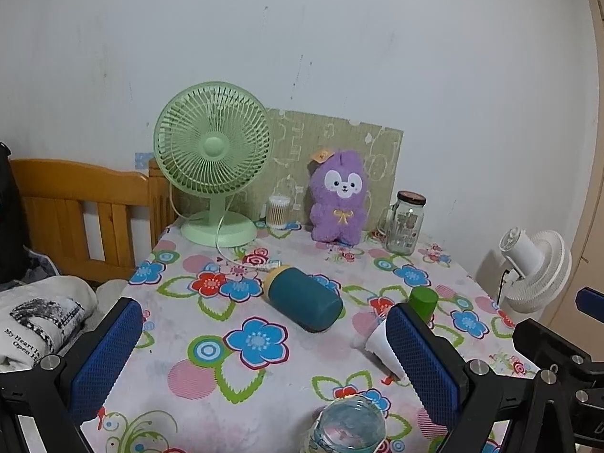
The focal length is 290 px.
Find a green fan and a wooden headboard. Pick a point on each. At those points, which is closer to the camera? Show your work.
Green fan: at (212, 131), depth ~ 48.7 cm
Wooden headboard: at (53, 189), depth ~ 70.0 cm
Comparison: 48.7 < 70.0
Closer: green fan
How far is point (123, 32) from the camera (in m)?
0.592
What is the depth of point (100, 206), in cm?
72.4
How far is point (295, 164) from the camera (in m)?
0.724
